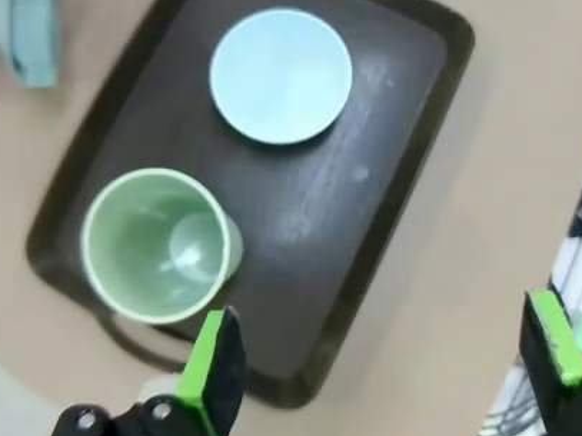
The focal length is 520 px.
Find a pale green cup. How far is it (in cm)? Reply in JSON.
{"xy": [162, 248], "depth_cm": 41.1}
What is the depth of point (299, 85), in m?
0.414
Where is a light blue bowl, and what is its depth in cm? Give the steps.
Pixel: (282, 77)
Opposite edges: (210, 76), (352, 76)
Size in pixels = 352 − 210 = 142 px
Actual size ≈ 11.5 cm
Depth = focal length × actual size ÷ size in pixels = 520 × 11.5 ÷ 142 = 42.1 cm
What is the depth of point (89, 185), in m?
0.434
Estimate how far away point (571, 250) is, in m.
0.604
